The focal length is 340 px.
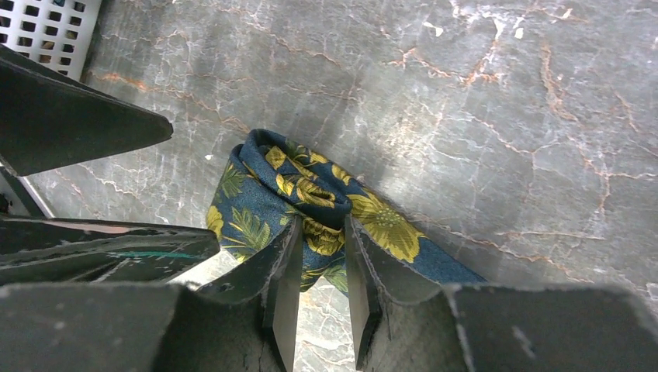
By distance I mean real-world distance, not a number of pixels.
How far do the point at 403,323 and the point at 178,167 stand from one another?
0.22m

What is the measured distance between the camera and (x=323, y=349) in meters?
0.19

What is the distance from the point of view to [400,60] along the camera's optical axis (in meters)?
0.15

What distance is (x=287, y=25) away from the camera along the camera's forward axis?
0.593ft

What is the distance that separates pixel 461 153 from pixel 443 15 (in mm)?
60

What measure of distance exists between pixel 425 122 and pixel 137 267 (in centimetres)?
13.1

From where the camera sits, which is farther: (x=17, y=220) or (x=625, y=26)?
(x=625, y=26)

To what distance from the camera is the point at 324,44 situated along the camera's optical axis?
0.563 ft

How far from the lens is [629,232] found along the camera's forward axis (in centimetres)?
12.1

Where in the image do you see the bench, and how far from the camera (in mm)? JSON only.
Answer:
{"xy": [504, 116], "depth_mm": 137}

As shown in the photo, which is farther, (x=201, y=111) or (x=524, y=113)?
(x=201, y=111)

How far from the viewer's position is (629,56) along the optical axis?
117mm

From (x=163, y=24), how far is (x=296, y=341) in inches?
8.82

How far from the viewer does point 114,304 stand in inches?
1.29

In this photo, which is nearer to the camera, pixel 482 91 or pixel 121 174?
pixel 482 91

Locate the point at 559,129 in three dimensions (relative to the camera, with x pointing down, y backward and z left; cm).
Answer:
(-2.2, -12.8, -9.0)

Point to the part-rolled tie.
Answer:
[264,186]

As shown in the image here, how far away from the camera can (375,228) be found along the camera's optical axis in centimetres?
15.2

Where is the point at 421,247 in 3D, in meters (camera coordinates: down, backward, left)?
(0.026, -0.147, -0.041)
